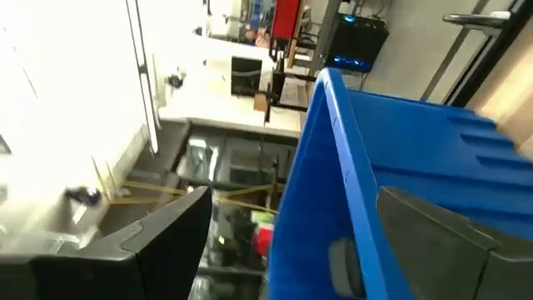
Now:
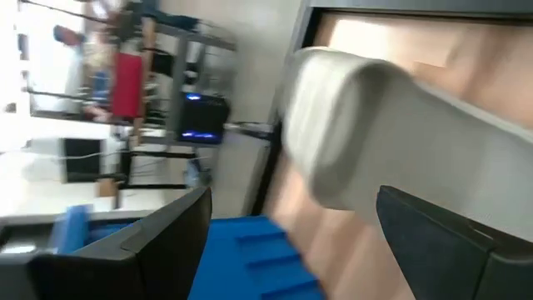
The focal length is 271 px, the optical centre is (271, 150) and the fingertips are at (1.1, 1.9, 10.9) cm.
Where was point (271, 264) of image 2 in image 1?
[481, 142]
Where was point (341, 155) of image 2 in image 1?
out of view
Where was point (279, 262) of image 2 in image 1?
[490, 142]
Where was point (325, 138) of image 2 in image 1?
out of view
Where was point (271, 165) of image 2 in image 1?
[493, 56]
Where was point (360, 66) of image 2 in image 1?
out of view
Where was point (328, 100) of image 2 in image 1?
out of view
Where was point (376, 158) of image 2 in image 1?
out of view
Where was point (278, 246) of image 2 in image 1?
[488, 132]
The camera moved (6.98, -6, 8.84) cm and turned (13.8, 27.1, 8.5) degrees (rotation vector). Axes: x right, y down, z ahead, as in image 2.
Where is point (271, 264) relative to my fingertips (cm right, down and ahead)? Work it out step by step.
Same point in image 1: (481, 142)
Lens distortion: small
With the camera's turn undone = (481, 142) rotated by (-13.8, -27.1, -8.5) degrees = (325, 187)
Disparity in y = 187 − 264 = -77 px
Pixels from centre = 187 − 150 = 37 px
Depth = (focal length × move down − pixels from centre × move ahead) ÷ disparity = (271 × (-6) − 37 × 8.84) ÷ (-77) = (-1626 − 327.08) ÷ (-77) = -1953.08 ÷ (-77) = 25.4 cm
Right of the camera = (x − centre x) × depth ÷ focal length = (271 − 271) × 25.4 ÷ 271 = 0.0 cm
Down from the camera = (y − centre y) × depth ÷ focal length = (264 − 150) × 25.4 ÷ 271 = 10.7 cm
Offset = (right, down, depth) − fingertips = (0.0, 10.7, 25.4) − (1.1, 1.9, 10.9) = (-1.1, 8.8, 14.5) cm
Between the fingers? no
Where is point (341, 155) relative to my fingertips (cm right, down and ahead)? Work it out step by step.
Same point in image 1: out of view, so can't triangulate
Depth ≈ 18.8 cm
Right of the camera = (x − centre x) × depth ÷ focal length = (341 − 271) × 18.8 ÷ 271 = 4.9 cm
Down from the camera = (y − centre y) × depth ÷ focal length = (155 − 150) × 18.8 ÷ 271 = 0.3 cm
Offset = (right, down, depth) − fingertips = (4.9, 0.3, 18.8) − (1.1, 1.9, 10.9) = (3.8, -1.6, 7.9) cm
Between the fingers? no
